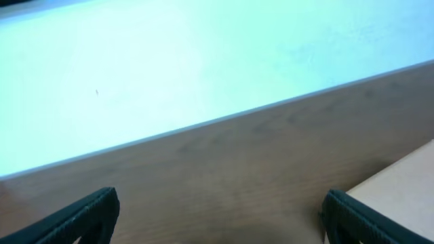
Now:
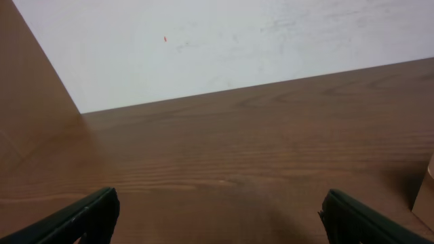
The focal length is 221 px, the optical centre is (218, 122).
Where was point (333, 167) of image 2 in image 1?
[268, 212]
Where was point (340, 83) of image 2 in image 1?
[266, 119]
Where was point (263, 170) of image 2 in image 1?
[211, 224]
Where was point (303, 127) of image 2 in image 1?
[240, 171]
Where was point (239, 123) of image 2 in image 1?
[184, 173]
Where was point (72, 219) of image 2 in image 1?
on the gripper
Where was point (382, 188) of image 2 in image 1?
[304, 226]
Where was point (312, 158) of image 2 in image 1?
[251, 205]
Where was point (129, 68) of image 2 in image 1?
[59, 124]
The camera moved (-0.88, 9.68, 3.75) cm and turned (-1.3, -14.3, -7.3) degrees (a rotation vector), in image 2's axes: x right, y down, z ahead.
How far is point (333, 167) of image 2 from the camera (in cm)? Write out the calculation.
In image 1: (268, 212)
Lens distortion: small
Corrected for the turn = (268, 212) rotated by (1.3, 14.3, 7.3) degrees = (317, 223)
Shift in y = 223 − 167 = 56 px
Pixels from centre = 223 − 122 = 101 px
Depth = (focal length × move down − pixels from centre × move ahead) ÷ shift = (221 × 9.68 − 101 × 3.75) ÷ 56 = (2139.28 − 378.75) ÷ 56 = 1760.53 ÷ 56 = 31.4 cm
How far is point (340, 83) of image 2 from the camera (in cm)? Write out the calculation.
In image 1: (266, 119)
Lens distortion: small
Corrected for the turn = (266, 119) rotated by (1.3, 14.3, 7.3) degrees = (329, 124)
Shift in y = 124 − 83 = 41 px
Pixels from centre = 124 − 122 = 2 px
Depth = (focal length × move down − pixels from centre × move ahead) ÷ shift = (221 × 9.68 − 2 × 3.75) ÷ 41 = (2139.28 − 7.5) ÷ 41 = 2131.78 ÷ 41 = 52.0 cm
